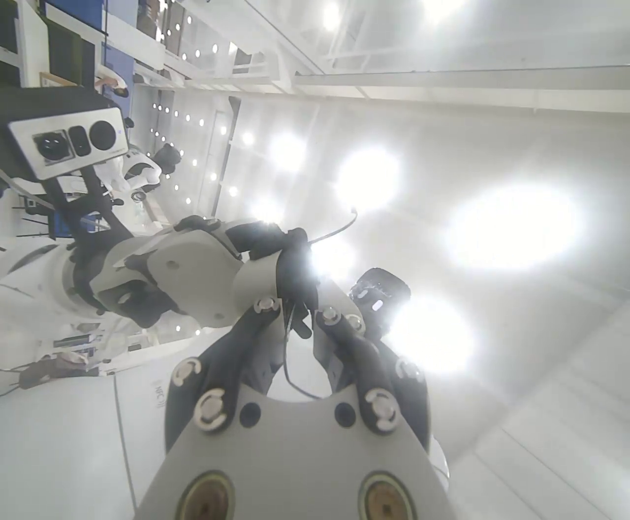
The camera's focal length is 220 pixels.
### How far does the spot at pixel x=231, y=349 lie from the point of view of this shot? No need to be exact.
Approximately 8 cm.

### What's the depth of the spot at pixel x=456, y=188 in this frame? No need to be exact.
Approximately 326 cm.

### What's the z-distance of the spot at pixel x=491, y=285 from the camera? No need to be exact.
Approximately 327 cm.

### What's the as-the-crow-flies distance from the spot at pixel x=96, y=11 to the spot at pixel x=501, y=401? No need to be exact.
Approximately 872 cm.

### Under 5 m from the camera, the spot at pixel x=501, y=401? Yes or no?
Yes.

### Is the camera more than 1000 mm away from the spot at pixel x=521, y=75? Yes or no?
Yes.

